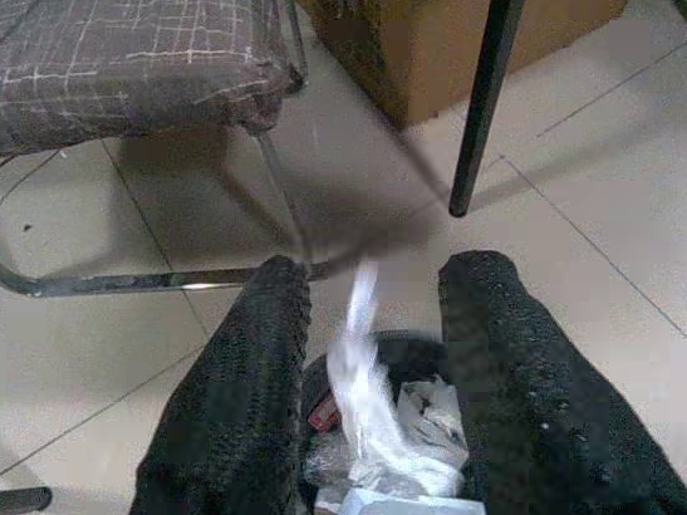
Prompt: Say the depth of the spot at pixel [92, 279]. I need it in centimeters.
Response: approx. 72 centimeters

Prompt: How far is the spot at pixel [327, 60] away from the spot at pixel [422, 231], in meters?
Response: approx. 0.35 meters

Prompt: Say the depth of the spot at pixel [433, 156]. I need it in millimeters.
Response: approx. 775 millimeters

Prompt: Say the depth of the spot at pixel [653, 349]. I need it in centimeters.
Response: approx. 65 centimeters

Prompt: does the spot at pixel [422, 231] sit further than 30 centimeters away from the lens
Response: yes

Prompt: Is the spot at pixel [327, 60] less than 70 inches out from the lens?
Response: yes

